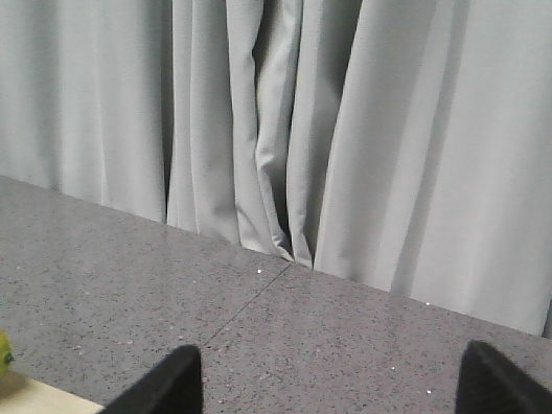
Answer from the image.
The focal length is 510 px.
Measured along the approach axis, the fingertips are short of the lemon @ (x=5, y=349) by 22.0 centimeters.
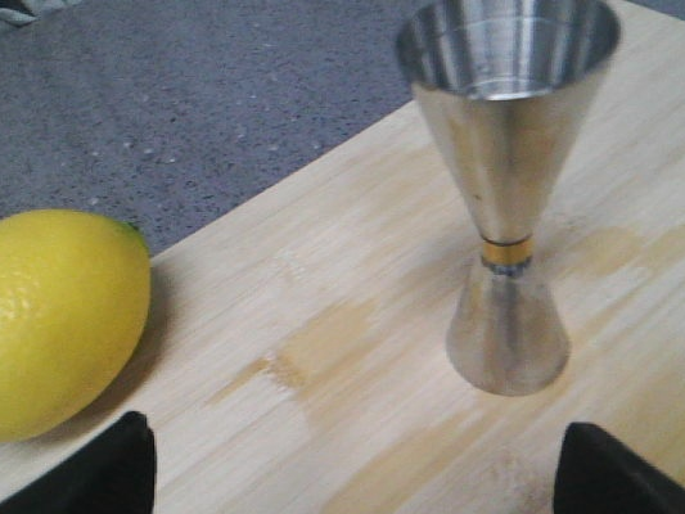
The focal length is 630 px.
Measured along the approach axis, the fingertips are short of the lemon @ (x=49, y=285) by 8.1 centimeters.
